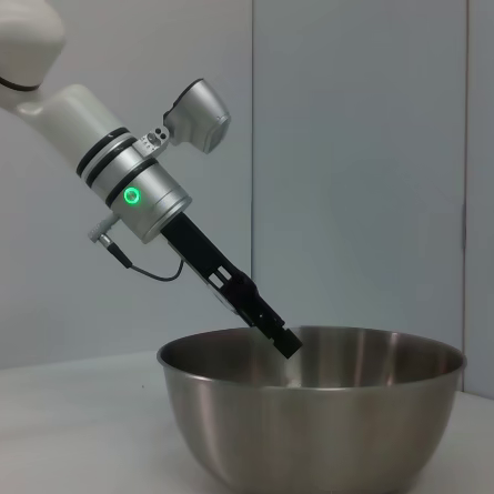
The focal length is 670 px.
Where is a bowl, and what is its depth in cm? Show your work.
Location: (335, 424)
Opposite edges: (174, 415), (449, 415)
Size in pixels = 449 - 174 = 275 px
Real size ≈ 18.7 cm
Depth = focal length · real size / size in pixels = 670 · 18.7 / 275 = 45.6 cm
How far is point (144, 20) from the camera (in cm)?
91.7
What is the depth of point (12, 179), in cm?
84.8
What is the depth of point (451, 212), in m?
0.721
